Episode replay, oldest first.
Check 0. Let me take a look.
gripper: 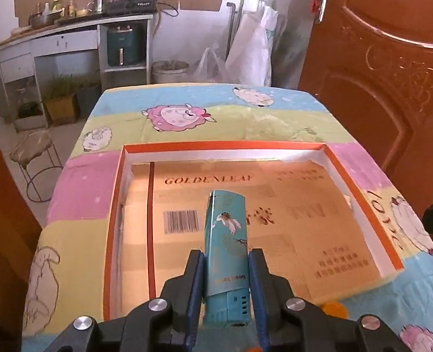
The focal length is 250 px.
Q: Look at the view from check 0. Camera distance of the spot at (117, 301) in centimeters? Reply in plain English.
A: I'd say 18.6 cm.
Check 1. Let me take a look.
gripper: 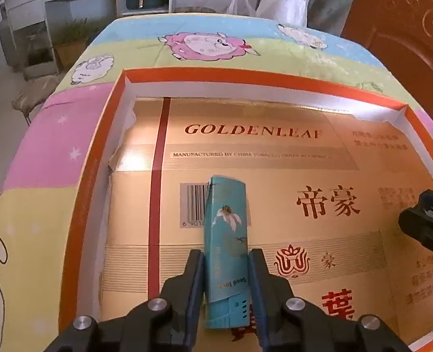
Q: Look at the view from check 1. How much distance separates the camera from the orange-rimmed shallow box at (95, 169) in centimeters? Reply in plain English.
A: The depth is 13.5 cm.
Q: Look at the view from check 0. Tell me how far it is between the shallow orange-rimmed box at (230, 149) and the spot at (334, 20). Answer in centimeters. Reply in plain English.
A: About 83.2 cm.
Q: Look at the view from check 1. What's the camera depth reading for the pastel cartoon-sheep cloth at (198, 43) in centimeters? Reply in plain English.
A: Maybe 30.4 cm.
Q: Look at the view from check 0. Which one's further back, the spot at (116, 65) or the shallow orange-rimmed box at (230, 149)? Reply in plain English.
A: That's the spot at (116, 65).
